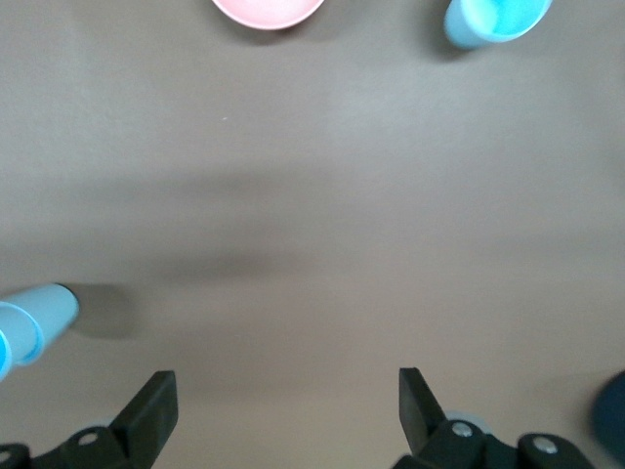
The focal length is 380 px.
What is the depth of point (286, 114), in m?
0.428
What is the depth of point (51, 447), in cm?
55.1
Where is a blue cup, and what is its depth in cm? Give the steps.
Location: (467, 31)
Endpoints: (444, 24), (535, 24)
Apparent size = 535 - 444 = 91 px
Actual size ~ 8.7 cm
Distance = focal length * actual size / apparent size = 380 * 8.7 / 91 = 36.3 cm
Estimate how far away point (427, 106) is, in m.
0.423
